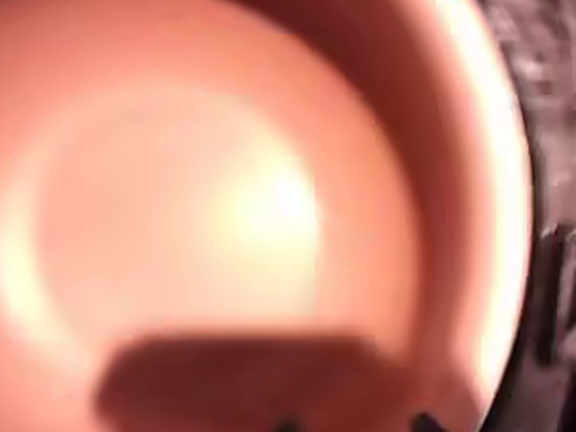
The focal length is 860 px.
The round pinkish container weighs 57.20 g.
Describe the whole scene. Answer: A smooth, round, pinkish-orange container fills most of the view, seen from above with a bright glare on its inside. A dark, rounded shadow falls across its lower part. Along the right edge is a blurry, cluttered background in greys and browns.
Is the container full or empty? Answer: Empty
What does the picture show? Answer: It shows a blurry close-up looking down into a round, pinkish-orange container with a shiny bottom.
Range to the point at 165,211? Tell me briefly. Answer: 178 millimetres, roughly.
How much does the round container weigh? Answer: 57.20 g
